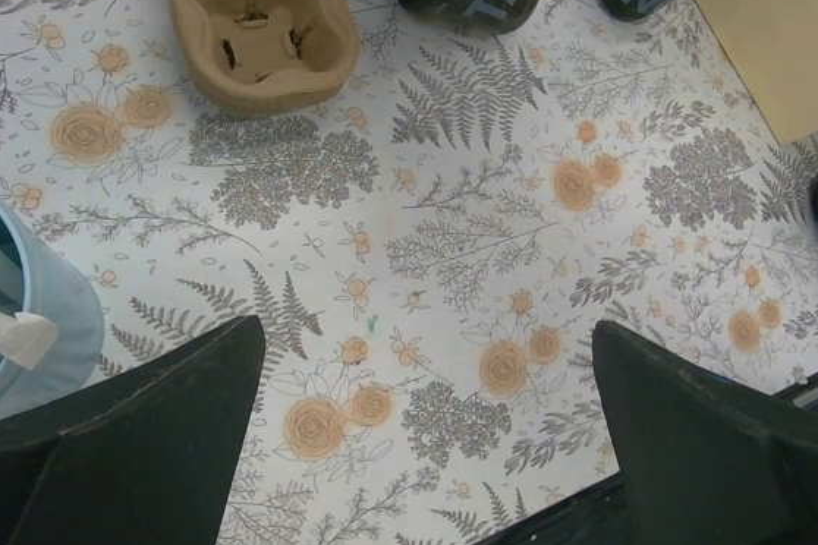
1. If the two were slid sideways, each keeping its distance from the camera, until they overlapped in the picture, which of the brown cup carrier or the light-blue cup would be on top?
The light-blue cup
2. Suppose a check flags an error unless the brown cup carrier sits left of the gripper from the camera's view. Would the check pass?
Yes
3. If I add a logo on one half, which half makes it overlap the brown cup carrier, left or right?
Left
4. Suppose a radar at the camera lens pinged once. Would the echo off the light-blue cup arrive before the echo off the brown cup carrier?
Yes
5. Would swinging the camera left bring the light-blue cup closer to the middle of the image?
Yes
